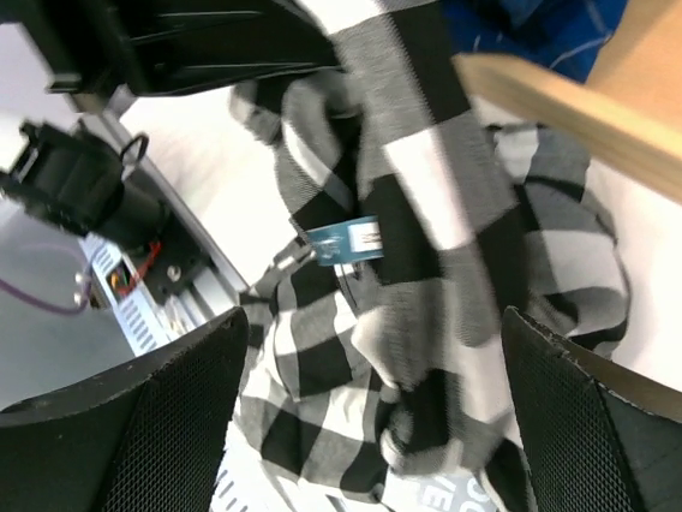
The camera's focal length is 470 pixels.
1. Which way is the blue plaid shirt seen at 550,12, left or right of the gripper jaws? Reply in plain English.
With respect to the fingers, the blue plaid shirt seen at 550,12 is located on the right.
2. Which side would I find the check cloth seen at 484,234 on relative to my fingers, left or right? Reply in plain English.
To line up with the check cloth seen at 484,234, the gripper must shift right.
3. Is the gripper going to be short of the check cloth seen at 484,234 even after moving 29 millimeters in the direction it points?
Yes.
